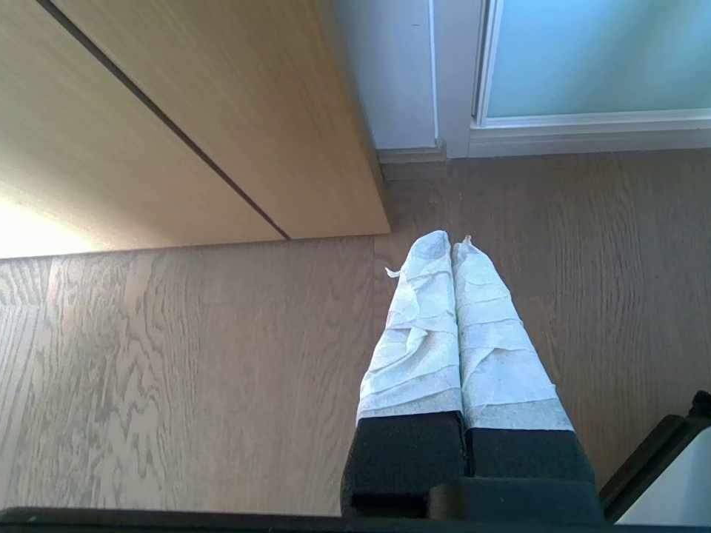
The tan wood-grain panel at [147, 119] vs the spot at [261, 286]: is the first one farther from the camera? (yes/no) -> no
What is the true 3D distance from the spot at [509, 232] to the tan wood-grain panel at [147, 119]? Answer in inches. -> around 20.5 inches
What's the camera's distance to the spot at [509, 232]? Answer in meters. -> around 0.736 meters
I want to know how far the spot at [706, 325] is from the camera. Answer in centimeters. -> around 65.7 centimeters
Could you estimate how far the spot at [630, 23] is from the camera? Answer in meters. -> around 0.502 meters
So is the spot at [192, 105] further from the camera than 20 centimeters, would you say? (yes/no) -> yes
